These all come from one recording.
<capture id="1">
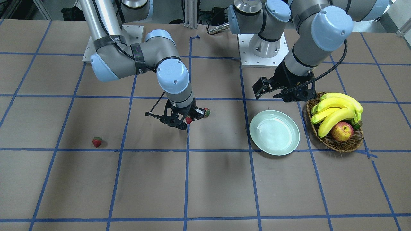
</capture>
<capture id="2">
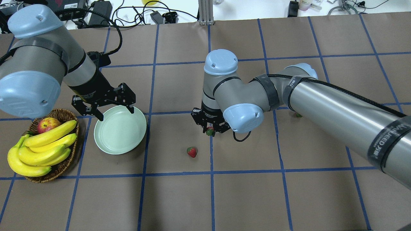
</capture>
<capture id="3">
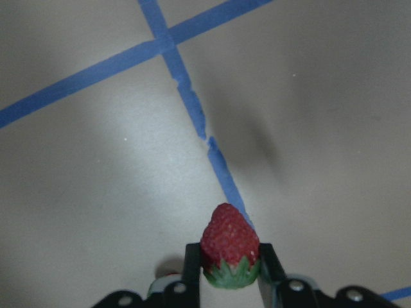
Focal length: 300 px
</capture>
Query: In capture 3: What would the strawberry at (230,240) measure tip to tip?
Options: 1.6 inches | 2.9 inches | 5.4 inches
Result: 1.6 inches
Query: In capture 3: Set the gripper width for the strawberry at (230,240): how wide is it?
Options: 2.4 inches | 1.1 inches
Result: 1.1 inches
